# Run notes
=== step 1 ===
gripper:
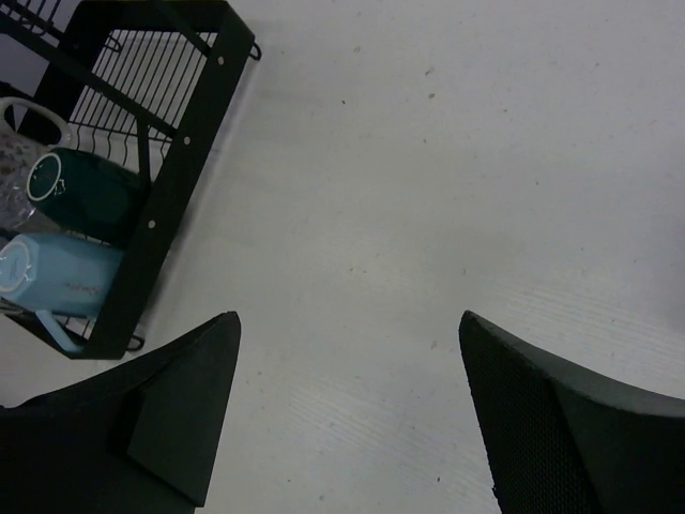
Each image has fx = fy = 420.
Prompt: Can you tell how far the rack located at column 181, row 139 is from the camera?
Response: 42.7 cm.

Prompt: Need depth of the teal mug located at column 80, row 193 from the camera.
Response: 37.7 cm.

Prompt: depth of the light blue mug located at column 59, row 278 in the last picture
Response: 37.3 cm.

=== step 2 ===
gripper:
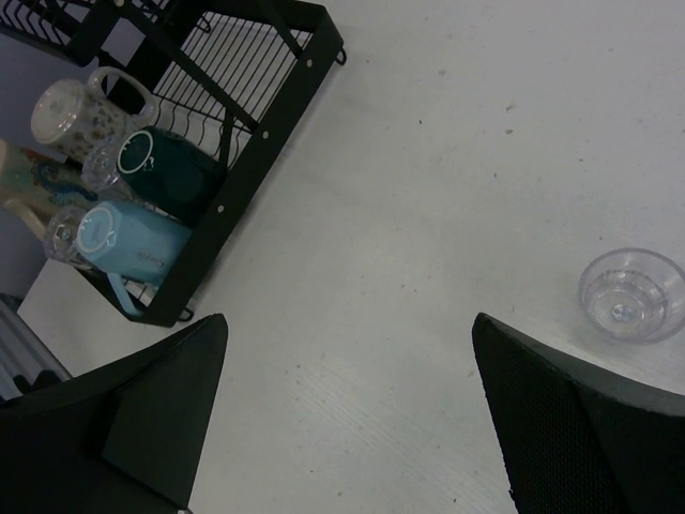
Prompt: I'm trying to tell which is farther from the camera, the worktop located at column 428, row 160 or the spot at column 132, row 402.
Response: The worktop located at column 428, row 160.

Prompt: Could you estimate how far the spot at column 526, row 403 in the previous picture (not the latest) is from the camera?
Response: 9.4 cm.

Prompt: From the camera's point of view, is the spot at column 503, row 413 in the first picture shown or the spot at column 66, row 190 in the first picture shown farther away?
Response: The spot at column 66, row 190 in the first picture shown.

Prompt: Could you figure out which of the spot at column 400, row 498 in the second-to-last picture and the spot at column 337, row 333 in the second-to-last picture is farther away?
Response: The spot at column 337, row 333 in the second-to-last picture.

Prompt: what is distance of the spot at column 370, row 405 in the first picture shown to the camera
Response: 35.3 cm.

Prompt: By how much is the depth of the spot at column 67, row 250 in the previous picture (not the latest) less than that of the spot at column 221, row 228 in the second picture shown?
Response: 8.3 cm.

